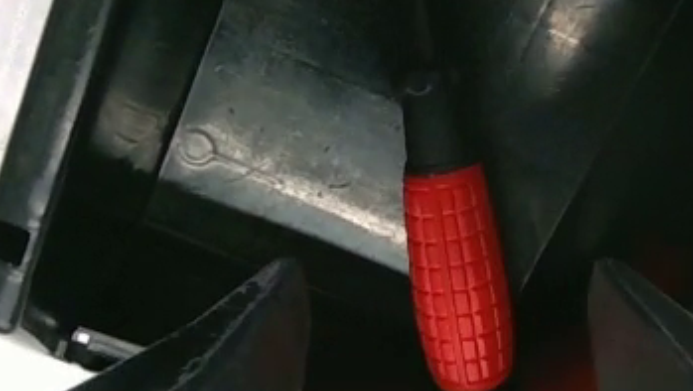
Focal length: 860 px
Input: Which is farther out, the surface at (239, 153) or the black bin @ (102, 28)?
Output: the surface at (239, 153)
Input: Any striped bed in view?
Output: no
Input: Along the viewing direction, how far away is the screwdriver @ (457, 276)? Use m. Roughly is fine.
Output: around 0.19 m
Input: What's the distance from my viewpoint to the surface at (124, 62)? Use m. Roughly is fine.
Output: around 0.16 m
